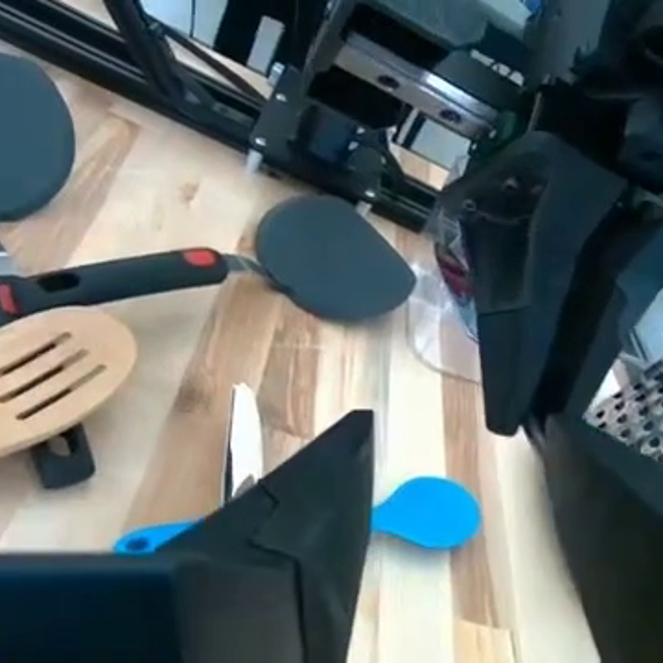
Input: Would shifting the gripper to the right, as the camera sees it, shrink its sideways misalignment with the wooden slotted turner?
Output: no
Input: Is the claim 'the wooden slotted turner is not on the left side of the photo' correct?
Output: no
